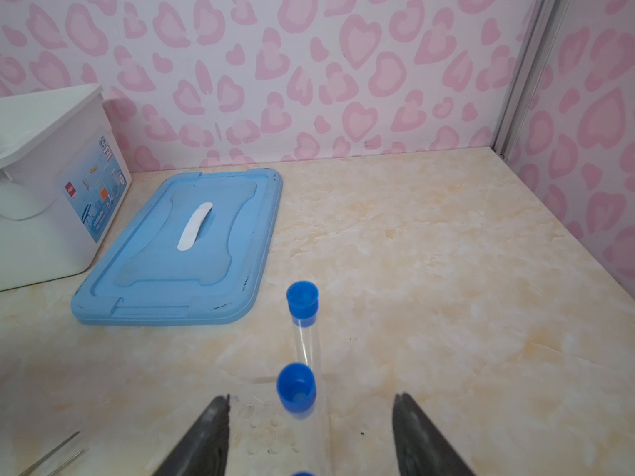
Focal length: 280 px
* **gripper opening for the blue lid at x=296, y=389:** 0.015 metres
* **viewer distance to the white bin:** 0.315 metres
